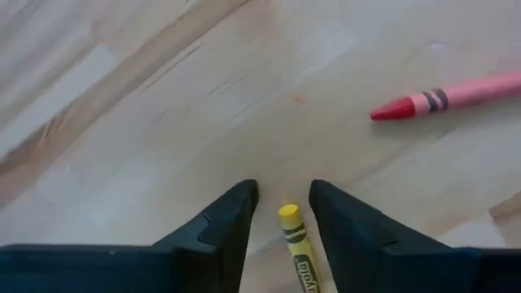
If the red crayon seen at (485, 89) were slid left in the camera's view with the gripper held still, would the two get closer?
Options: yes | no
yes
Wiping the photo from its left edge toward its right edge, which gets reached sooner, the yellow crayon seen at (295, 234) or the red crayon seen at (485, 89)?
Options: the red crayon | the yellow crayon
the yellow crayon
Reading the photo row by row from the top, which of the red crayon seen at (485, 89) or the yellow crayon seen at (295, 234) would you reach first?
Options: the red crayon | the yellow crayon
the red crayon
